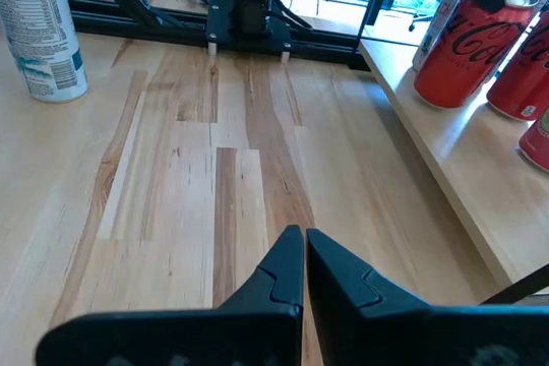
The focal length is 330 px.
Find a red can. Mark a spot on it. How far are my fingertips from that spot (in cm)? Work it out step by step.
Where the fingertips would meet: pixel (312, 240), depth ≈ 10.9 cm
Red can: pixel (480, 35), depth ≈ 32.1 cm
Ahead = object depth − fingertip depth = 32.1 − 10.9 = 21.2 cm
Right of the fingertips ≈ 18.6 cm
Down from the fingertips ≈ -16.5 cm
Distance = √(ahead² + right² + down²) = √(21.2² + 18.6² + (-16.5)²) = 32.7 cm
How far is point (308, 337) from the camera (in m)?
0.227
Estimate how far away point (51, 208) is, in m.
0.256
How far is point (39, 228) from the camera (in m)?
0.243
